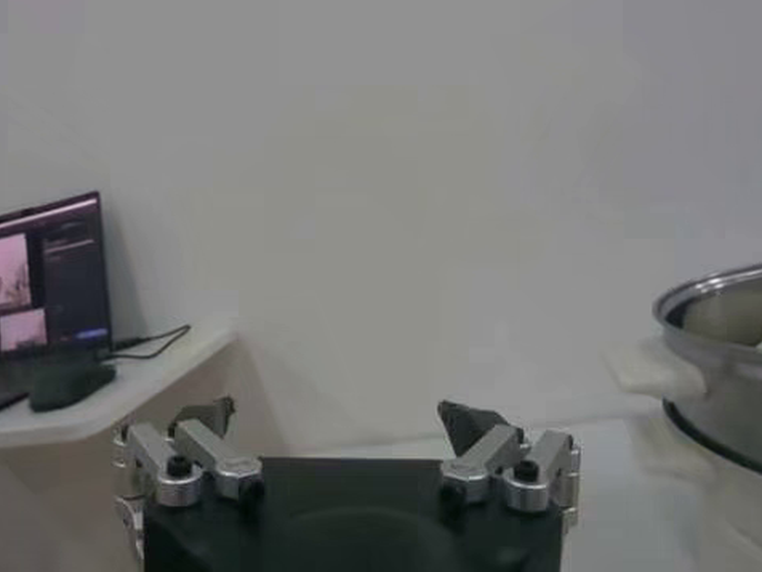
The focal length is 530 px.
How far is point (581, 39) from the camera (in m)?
0.654
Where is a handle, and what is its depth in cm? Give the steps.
Location: (652, 372)
Edge pixels: (604, 357), (701, 375)
Apparent size = sqrt((701 - 604)^2 + (375 - 357)^2) = 99 px
Physical size ≈ 6.6 cm
Distance from the camera = focal length * physical size / apparent size = 530 * 6.6 / 99 = 35.3 cm
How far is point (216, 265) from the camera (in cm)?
82.0
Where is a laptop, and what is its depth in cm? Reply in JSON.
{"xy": [24, 327], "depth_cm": 87.2}
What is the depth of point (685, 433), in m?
0.343
